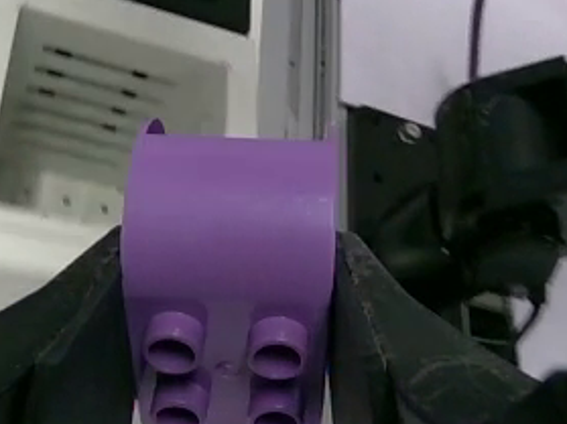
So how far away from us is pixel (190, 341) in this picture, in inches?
Estimated at 4.8 inches.
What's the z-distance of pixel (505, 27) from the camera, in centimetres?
Roughly 60.2 centimetres from the viewpoint.
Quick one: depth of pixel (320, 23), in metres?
Estimated at 0.535 metres.
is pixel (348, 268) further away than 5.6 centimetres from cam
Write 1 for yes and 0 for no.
1
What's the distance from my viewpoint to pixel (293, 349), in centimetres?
That's 12.3 centimetres.
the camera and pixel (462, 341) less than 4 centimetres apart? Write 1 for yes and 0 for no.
0
